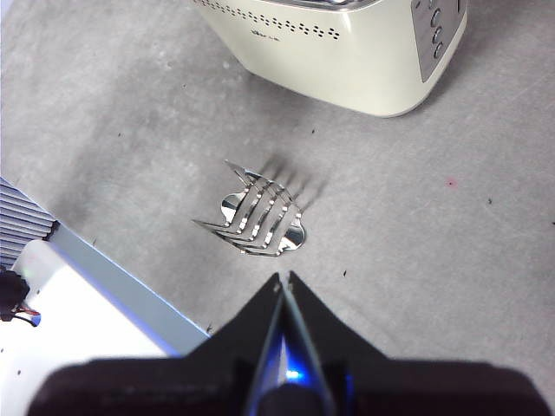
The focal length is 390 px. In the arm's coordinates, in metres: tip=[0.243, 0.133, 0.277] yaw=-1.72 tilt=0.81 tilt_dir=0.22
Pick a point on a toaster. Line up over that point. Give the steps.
Toaster: at (373, 56)
Going straight down, the gripper lands at: (385, 340)
Gap right in the picture ≈ 0.022 m (measured parallel to the ground, though from here the point appears left of the landing spot)
Gap up in the picture ≈ 0.203 m
Picture right, in the arm's axes = (cos(yaw), sin(yaw)) = (cos(-1.72), sin(-1.72)) = (-0.149, -0.989)
Picture up, in the arm's axes = (-sin(yaw), cos(yaw)) = (0.989, -0.149)
Move = gap right * picture right + gap up * picture up = 0.022 * (-0.149, -0.989) + 0.203 * (0.989, -0.149) = (0.197, -0.052) m
Goal = tip + move = (0.243, 0.133) + (0.197, -0.052) = (0.440, 0.081) m
Distance to move = sqrt(0.197^2 + (-0.052)^2) = 0.204 m
Lined up already (within 0.02 m)? 0.204 >= 0.02, so no
